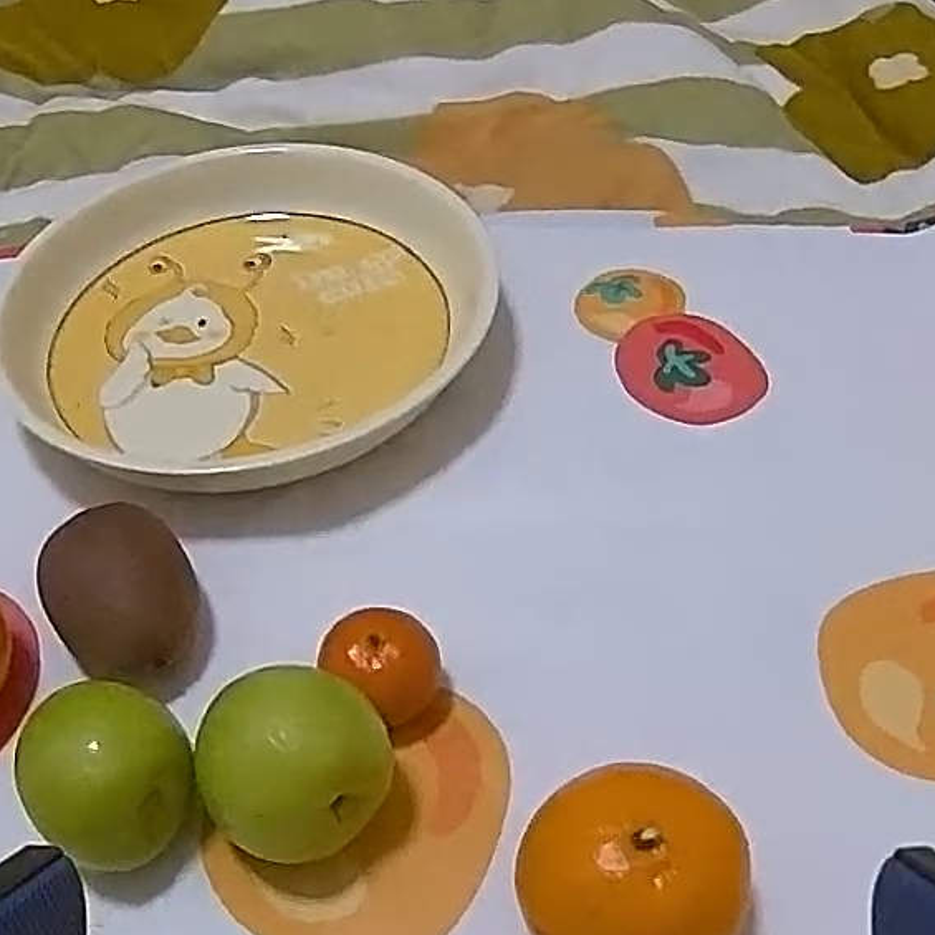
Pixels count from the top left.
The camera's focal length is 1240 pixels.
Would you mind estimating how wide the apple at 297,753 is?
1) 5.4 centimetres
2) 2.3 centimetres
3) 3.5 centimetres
1
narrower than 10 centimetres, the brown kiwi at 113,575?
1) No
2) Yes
2
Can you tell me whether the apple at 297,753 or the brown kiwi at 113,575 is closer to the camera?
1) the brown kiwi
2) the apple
2
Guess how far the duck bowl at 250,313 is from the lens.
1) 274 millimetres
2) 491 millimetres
2
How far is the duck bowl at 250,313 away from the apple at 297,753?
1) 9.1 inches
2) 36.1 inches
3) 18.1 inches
1
